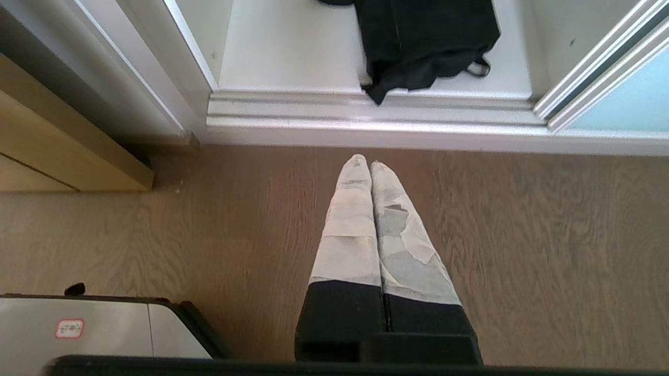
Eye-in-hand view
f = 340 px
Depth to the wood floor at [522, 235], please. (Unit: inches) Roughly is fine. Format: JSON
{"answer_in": 27}
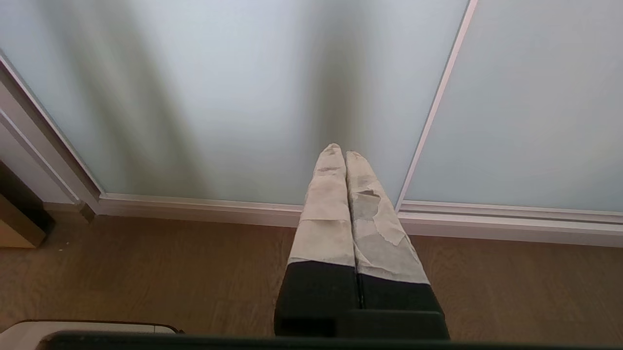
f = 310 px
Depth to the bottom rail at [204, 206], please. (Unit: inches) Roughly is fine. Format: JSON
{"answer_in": 33}
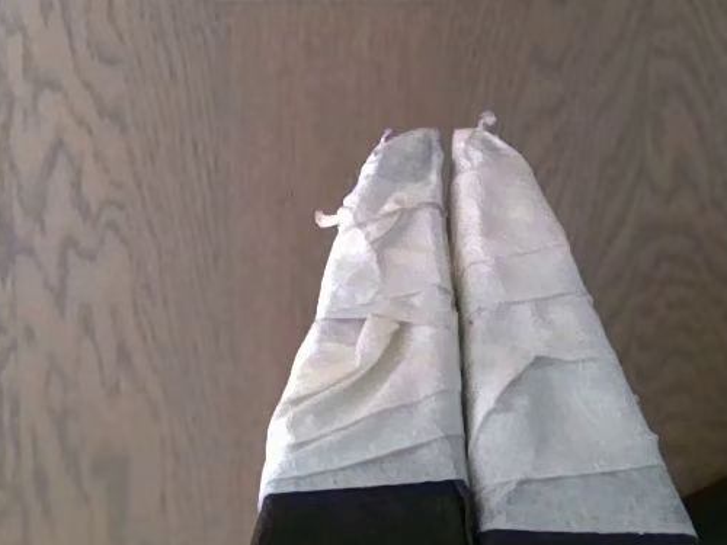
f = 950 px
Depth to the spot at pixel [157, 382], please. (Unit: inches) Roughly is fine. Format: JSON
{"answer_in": 23}
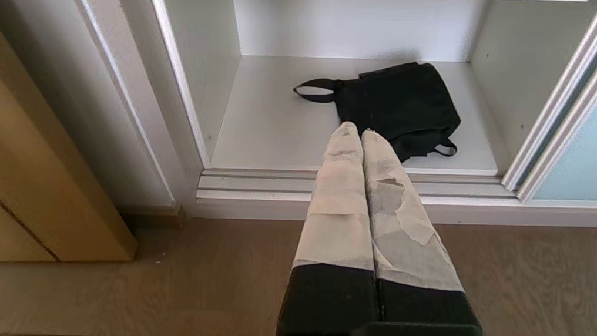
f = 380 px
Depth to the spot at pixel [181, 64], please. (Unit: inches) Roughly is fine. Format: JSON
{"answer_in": 28}
